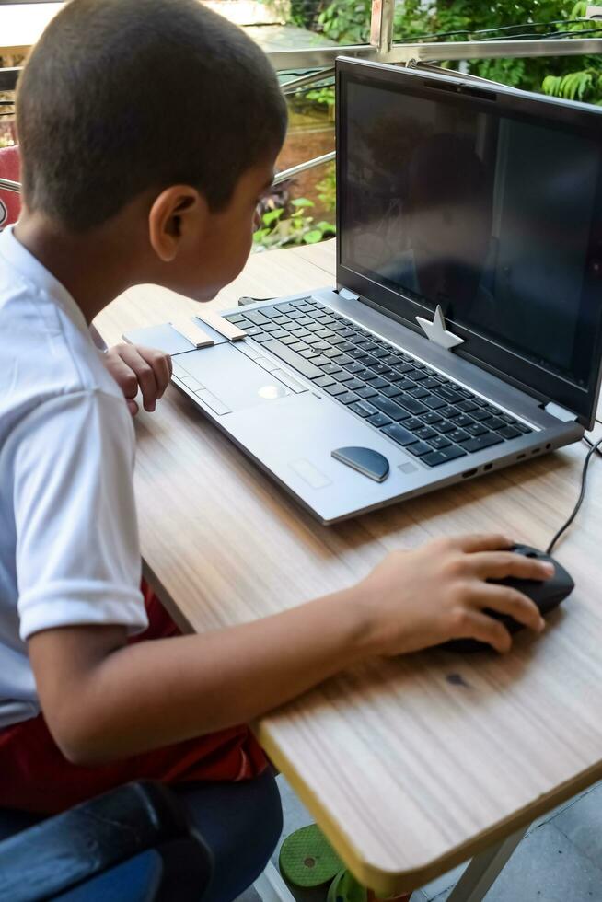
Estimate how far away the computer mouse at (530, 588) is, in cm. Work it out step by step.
Endpoints: (540, 550), (467, 653)
Actual size ≈ 9.5 cm
Apparent size = √((540 - 467)² + (653 - 550)²) = 126 px
Focal length ≈ 810 px
Depth = focal length × actual size / apparent size = 810 × 9.5 / 126 = 61.1 cm
